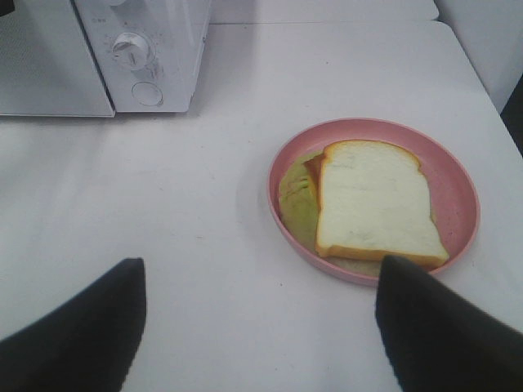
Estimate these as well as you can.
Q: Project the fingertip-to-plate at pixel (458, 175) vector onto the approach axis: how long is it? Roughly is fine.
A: about 30 centimetres
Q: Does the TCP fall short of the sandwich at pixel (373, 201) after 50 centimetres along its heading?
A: nope
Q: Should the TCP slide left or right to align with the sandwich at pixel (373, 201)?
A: right
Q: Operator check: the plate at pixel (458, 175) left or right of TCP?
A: right
